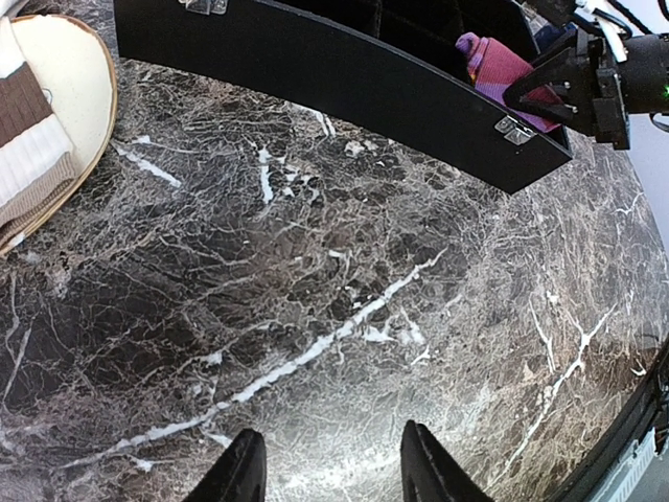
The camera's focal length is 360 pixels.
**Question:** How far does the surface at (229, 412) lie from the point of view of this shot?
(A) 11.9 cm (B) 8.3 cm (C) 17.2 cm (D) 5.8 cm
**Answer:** (C) 17.2 cm

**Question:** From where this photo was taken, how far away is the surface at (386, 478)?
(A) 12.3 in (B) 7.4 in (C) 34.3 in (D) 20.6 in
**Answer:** (B) 7.4 in

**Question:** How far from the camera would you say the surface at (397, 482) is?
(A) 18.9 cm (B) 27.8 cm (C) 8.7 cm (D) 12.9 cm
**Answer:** (A) 18.9 cm

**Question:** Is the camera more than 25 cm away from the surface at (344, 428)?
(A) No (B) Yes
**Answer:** (A) No

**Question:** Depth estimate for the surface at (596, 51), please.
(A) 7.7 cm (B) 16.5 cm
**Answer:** (B) 16.5 cm

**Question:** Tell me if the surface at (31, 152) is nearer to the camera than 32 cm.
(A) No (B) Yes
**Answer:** (B) Yes

